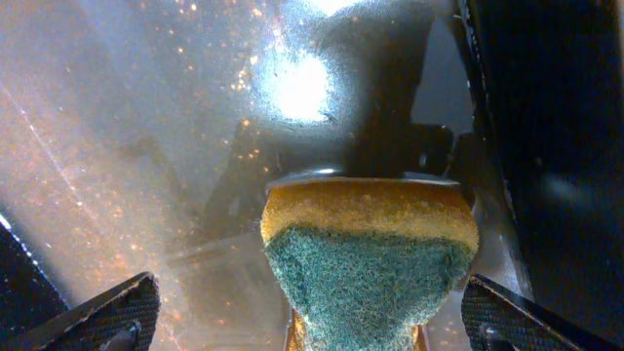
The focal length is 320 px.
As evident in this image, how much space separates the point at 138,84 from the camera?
9.3cm

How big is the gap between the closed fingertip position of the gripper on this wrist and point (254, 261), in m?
0.025

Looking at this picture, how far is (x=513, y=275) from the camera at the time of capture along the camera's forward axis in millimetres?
96

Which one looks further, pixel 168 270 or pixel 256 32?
pixel 168 270

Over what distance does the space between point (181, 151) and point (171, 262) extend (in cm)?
4.5

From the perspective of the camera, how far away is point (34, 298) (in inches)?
4.85

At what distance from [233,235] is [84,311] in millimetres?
47

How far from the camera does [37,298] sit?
124 millimetres

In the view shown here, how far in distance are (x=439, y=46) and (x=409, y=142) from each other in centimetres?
2.5

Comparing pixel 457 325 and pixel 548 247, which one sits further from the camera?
pixel 457 325

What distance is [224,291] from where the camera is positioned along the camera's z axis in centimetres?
11.7

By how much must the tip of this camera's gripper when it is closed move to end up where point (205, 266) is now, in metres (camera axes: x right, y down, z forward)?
(-0.037, -0.001, 0.019)

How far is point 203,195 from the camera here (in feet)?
0.339

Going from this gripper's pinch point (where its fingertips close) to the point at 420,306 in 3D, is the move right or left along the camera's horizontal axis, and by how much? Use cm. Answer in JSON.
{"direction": "right", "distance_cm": 2.9}

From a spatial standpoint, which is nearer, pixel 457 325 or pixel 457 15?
pixel 457 15

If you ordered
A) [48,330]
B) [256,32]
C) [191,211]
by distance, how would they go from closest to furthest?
[48,330], [256,32], [191,211]

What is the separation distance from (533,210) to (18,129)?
157 mm

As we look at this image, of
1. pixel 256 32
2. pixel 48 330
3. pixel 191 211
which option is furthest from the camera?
pixel 191 211

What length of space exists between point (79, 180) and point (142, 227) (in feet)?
0.087

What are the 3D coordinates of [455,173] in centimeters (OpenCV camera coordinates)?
(4.1, 0.0, 8.9)

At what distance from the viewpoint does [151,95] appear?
9.3 cm

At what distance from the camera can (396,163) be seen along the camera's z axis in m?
0.090

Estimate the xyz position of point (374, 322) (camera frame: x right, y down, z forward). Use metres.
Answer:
(0.018, 0.039, 0.084)

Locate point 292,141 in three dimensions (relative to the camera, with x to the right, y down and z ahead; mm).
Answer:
(-5, -9, 92)

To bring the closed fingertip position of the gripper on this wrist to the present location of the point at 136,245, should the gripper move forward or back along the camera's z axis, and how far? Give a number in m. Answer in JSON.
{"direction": "forward", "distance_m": 0.020}

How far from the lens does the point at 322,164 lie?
0.093m
